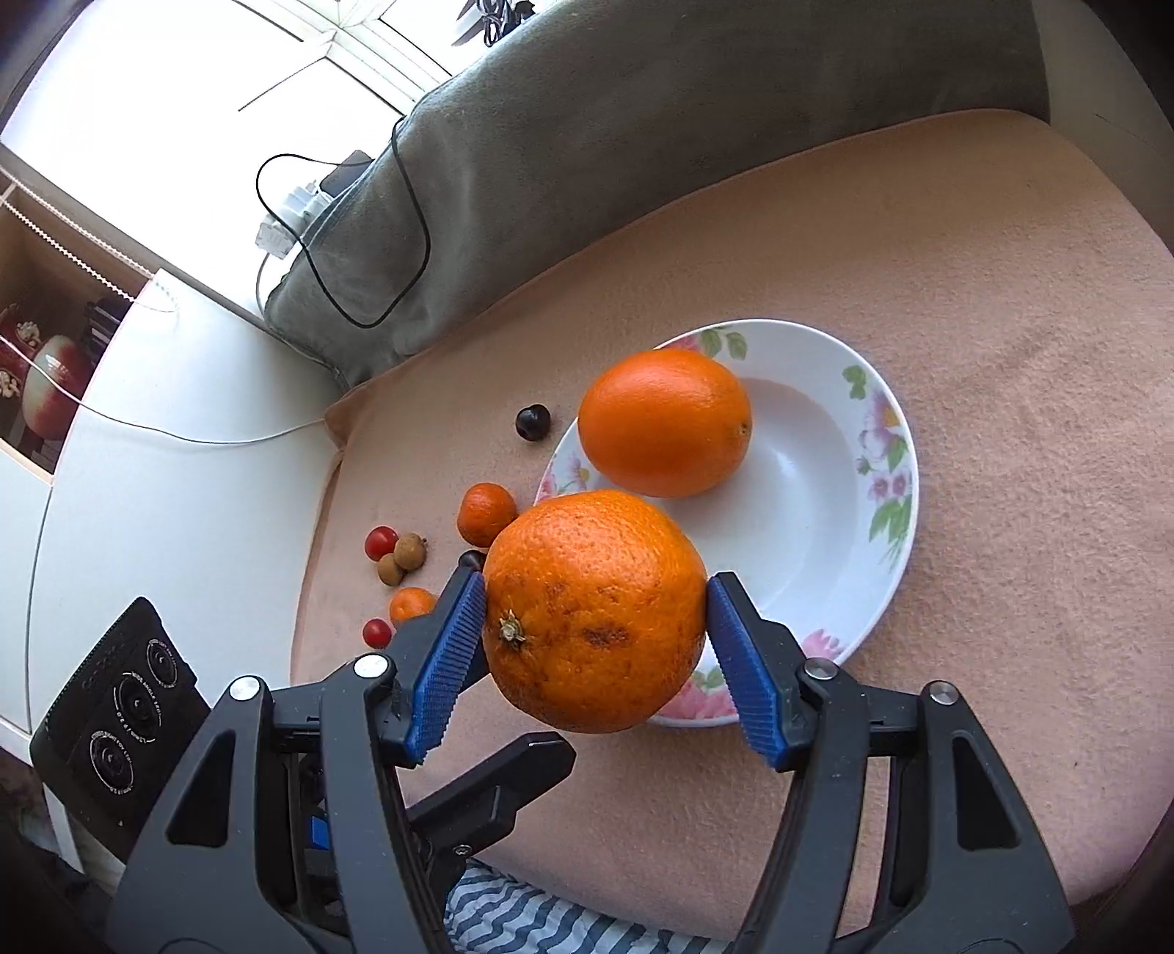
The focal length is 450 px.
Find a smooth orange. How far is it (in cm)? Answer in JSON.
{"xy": [665, 423], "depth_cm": 17.0}
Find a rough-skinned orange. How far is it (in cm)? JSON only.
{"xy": [595, 610], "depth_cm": 10.3}
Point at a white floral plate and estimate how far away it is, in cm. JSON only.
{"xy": [822, 500], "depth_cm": 16.6}
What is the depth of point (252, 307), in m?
0.461
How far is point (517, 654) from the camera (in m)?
0.108
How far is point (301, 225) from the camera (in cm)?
34.5
